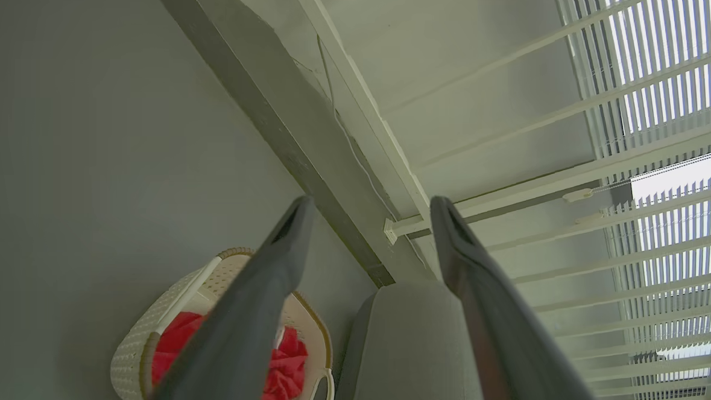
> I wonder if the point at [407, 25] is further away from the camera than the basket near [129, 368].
yes
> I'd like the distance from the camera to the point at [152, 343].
The point at [152, 343] appears at a camera distance of 12.1 inches.
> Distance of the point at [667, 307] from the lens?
The point at [667, 307] lies at roughly 39.0 inches from the camera.
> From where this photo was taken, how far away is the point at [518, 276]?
Along the camera's viewing axis, the point at [518, 276] is 43.7 inches out.
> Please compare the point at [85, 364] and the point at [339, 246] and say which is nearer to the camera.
From the camera's viewpoint, the closer of the point at [85, 364] and the point at [339, 246] is the point at [85, 364].
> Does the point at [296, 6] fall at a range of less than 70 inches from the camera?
yes
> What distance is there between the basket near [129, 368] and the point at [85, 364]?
The real-world distance between the basket near [129, 368] and the point at [85, 364] is approximately 3.9 inches.
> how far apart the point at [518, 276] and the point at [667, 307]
Measured in 3D, the distance from the point at [518, 276] to the point at [667, 307] is 20.5 inches.
